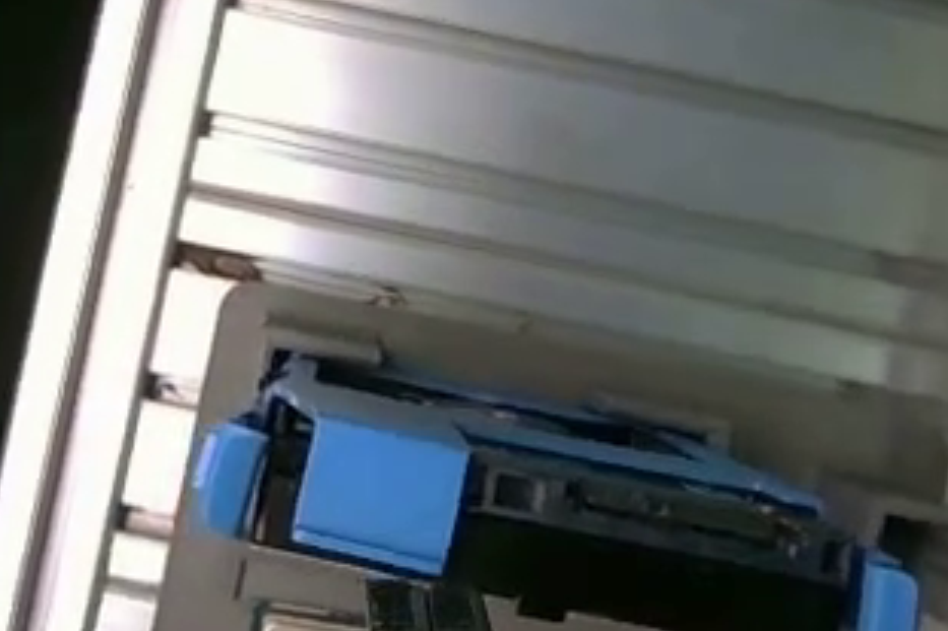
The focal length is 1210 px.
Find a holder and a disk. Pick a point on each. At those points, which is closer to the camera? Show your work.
Holder: at (333, 342), depth ≈ 32.4 cm
Disk: at (620, 531), depth ≈ 20.2 cm
Compare the depths: 20.2 < 32.4
Closer to the camera: disk
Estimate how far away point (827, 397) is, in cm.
35.3
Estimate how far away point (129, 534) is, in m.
0.35
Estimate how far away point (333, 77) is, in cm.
36.1
